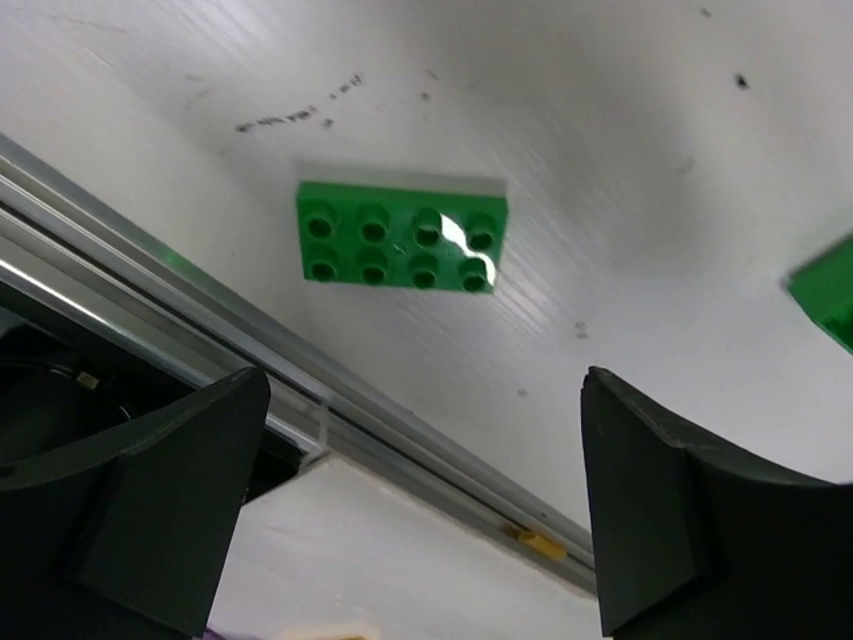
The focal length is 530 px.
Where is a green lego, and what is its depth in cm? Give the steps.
Position in the image: (375, 236)
Edge pixels: (299, 230), (500, 246)
Size in the image = sqrt((500 - 299)^2 + (246 - 230)^2) = 202 px
Actual size ≈ 6.0 cm
Depth = focal length * actual size / size in the image = 530 * 6.0 / 202 = 15.7 cm
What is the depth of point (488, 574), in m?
0.327
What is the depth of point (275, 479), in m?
0.262
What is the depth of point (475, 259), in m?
0.164
